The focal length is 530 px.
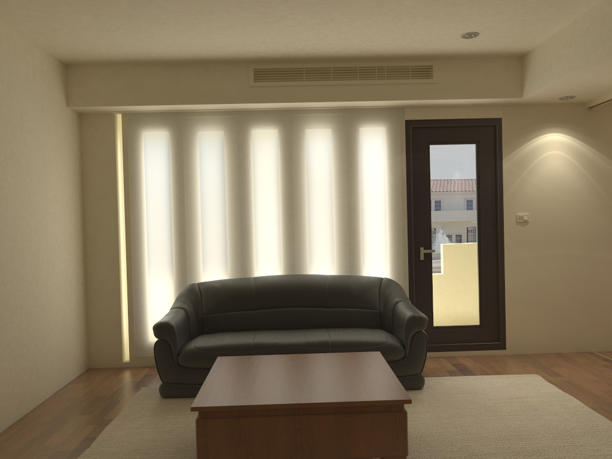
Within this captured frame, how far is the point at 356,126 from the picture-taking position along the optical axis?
5436 millimetres

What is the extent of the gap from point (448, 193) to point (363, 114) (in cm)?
122

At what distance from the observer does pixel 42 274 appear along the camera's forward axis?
4489 millimetres

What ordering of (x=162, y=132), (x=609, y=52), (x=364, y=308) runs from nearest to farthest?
(x=609, y=52)
(x=364, y=308)
(x=162, y=132)

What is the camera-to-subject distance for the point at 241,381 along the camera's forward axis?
3270 millimetres

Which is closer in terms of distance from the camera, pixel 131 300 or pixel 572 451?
pixel 572 451

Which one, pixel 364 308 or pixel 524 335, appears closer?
pixel 364 308

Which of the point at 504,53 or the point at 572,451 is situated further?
the point at 504,53

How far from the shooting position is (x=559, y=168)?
552 cm

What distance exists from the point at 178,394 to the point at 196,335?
687mm

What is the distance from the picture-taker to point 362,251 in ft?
17.9

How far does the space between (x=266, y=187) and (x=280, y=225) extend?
404mm

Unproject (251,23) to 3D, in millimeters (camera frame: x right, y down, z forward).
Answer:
(-421, -1601, 4121)

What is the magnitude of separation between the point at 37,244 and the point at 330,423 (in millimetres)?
2973

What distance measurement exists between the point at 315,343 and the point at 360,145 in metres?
2.13

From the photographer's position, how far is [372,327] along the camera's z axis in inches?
198

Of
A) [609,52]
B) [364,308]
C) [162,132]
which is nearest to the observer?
[609,52]

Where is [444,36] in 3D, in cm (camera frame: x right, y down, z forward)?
(119, -165, 453)

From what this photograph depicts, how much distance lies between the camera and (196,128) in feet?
17.7

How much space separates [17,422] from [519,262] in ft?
15.7

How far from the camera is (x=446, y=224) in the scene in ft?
18.2

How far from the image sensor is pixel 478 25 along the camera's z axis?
14.1 feet

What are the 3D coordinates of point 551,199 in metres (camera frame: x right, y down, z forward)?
(2.56, -0.31, 5.52)
